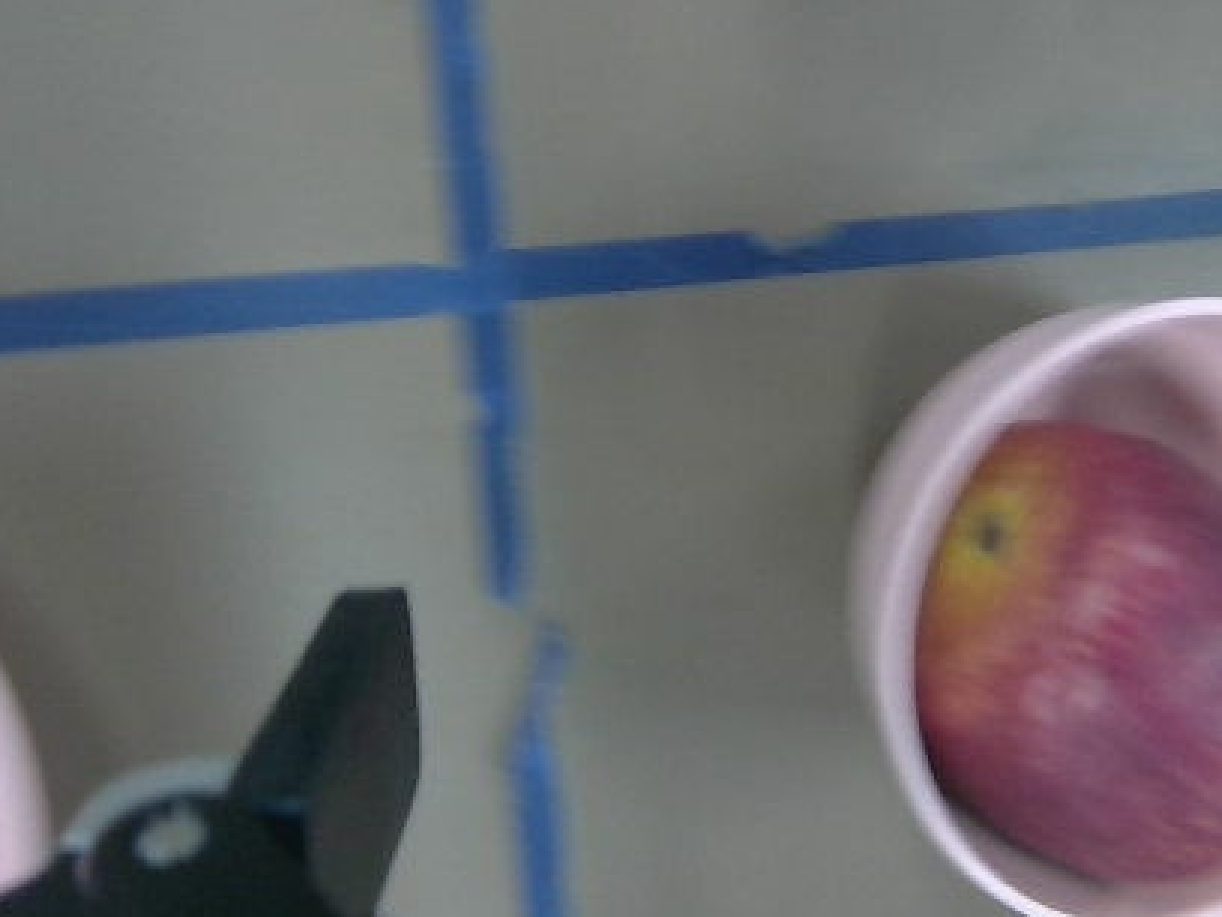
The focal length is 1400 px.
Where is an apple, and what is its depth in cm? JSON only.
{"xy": [1097, 582], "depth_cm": 23.8}
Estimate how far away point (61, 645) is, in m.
0.25
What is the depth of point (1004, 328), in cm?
29.5
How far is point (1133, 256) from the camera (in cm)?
30.1
